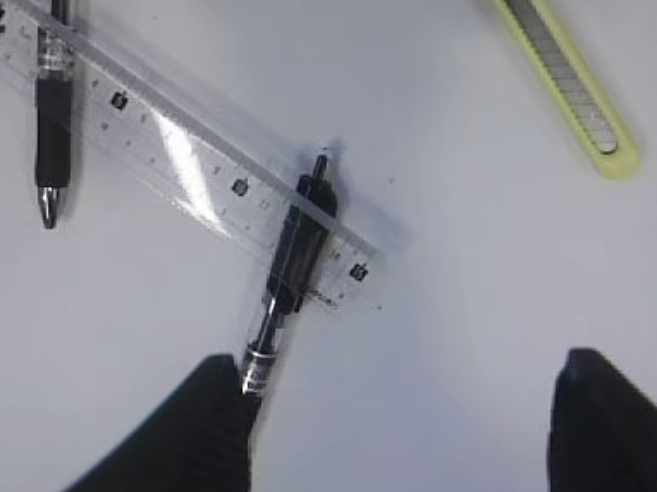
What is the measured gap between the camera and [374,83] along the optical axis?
11.17 inches

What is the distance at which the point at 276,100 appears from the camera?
0.292 m

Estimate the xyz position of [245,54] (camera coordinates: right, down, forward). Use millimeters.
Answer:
(-29, -66, 290)

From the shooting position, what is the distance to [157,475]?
0.088 metres

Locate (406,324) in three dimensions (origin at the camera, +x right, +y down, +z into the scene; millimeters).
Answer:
(28, 28, 304)

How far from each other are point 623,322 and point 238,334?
139 millimetres

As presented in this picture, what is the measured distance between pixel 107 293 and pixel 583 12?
0.197m

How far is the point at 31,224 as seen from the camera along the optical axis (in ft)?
1.059

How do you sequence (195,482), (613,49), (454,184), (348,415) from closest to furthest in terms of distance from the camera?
(195,482), (613,49), (454,184), (348,415)

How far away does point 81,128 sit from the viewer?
0.299 meters

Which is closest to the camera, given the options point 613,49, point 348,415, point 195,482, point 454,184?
point 195,482

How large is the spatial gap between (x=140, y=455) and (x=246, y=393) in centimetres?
22.3

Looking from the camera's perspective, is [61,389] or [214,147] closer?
[214,147]

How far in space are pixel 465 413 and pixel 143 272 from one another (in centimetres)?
12.9

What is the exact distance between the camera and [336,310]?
12.12 inches

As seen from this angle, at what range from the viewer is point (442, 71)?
0.278 metres

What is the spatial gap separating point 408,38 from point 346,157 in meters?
0.046

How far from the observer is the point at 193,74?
296 millimetres

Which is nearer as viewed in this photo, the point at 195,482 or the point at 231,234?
the point at 195,482

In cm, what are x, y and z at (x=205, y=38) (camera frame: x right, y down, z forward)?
(-4.2, -7.1, 29.1)

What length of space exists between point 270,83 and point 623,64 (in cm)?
11.8

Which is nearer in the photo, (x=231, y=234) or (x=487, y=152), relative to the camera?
(x=487, y=152)

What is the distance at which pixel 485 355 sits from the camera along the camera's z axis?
0.988ft
